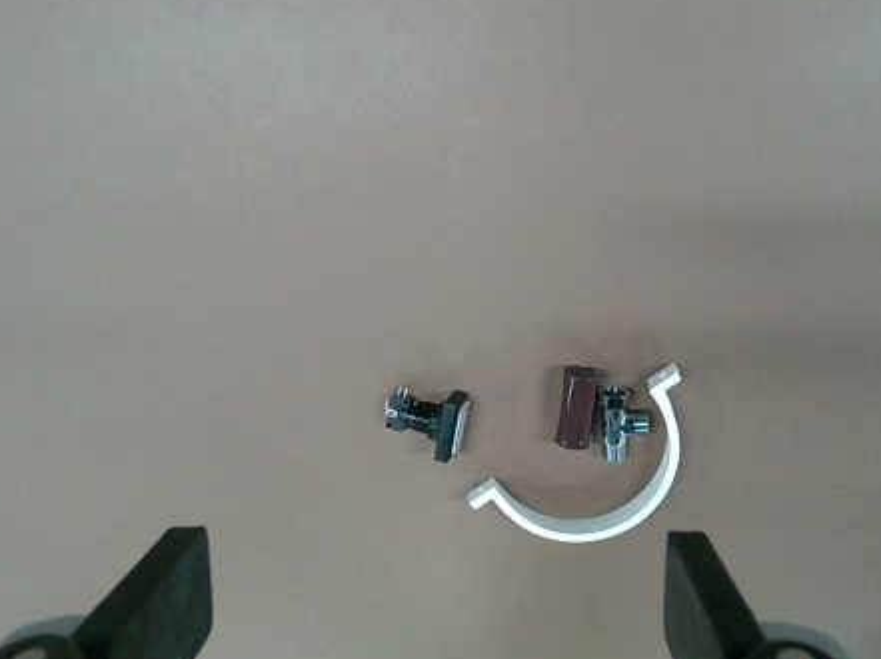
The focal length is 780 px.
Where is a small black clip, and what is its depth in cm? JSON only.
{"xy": [430, 418], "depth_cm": 61.6}
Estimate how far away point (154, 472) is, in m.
0.66
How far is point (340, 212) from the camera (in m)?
0.61
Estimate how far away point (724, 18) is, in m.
0.56
